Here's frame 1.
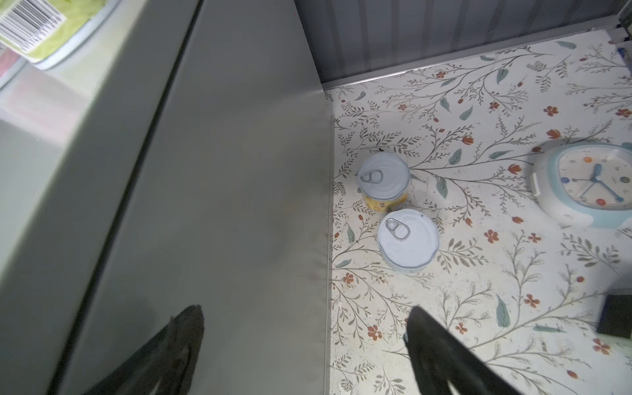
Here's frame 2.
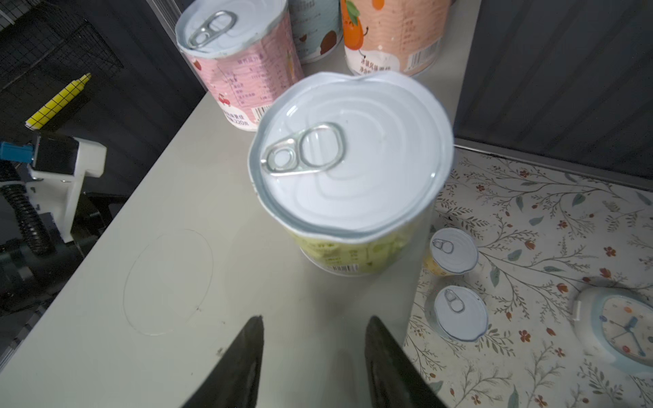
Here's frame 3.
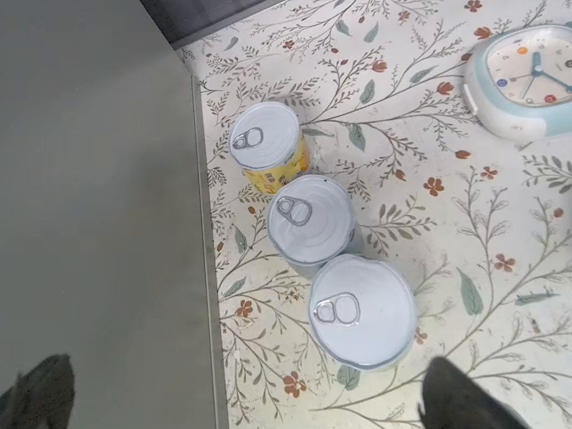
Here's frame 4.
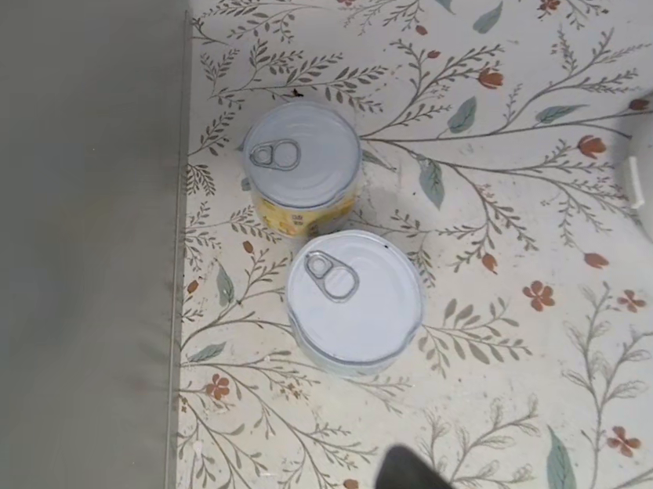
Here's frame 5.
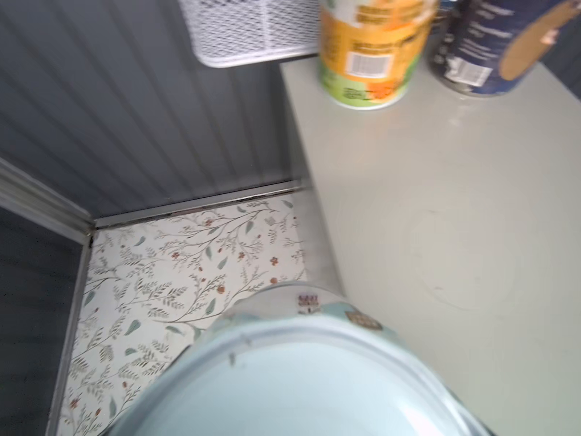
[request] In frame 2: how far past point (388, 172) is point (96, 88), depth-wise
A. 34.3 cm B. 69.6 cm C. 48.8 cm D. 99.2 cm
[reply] A
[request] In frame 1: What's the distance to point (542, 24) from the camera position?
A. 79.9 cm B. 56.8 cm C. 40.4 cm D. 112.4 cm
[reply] C
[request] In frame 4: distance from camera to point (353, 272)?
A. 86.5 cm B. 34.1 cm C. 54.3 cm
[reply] B
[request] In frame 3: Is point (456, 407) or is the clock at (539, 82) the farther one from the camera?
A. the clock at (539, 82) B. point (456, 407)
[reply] A
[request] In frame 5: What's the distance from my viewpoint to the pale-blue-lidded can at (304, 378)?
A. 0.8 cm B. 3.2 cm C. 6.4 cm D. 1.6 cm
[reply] C
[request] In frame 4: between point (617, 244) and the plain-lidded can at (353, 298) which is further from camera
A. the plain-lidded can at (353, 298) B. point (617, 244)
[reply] B
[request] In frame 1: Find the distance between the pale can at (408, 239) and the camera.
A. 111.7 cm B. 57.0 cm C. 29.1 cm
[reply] C
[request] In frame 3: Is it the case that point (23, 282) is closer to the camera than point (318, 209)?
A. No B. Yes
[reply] B
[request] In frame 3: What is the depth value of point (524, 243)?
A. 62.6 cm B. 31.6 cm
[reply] B
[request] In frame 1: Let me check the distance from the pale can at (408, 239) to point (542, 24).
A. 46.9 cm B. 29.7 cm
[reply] A
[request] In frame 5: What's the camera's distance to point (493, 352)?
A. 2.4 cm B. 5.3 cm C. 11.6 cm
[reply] C
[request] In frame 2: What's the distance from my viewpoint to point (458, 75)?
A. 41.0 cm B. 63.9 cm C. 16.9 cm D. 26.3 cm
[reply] C
